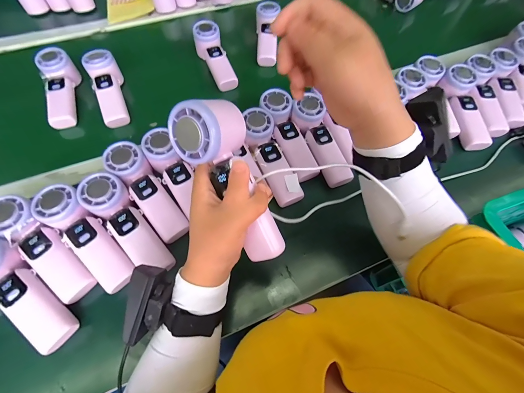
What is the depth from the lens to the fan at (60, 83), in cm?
48.8
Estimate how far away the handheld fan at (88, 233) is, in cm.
34.1
